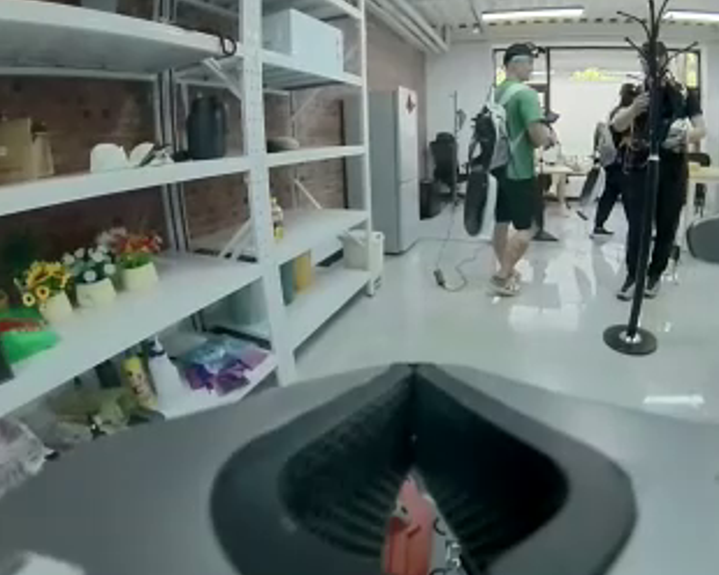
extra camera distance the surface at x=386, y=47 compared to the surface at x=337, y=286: 1.32 m
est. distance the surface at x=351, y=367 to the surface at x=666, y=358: 1.49 m
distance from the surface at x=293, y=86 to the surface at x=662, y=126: 2.01 m
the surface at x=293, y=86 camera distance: 1.90 m
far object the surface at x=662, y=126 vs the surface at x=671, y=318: the surface at x=671, y=318
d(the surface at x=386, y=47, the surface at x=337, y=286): 3.06 m
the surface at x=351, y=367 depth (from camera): 1.66 m
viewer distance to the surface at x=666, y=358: 1.31 m
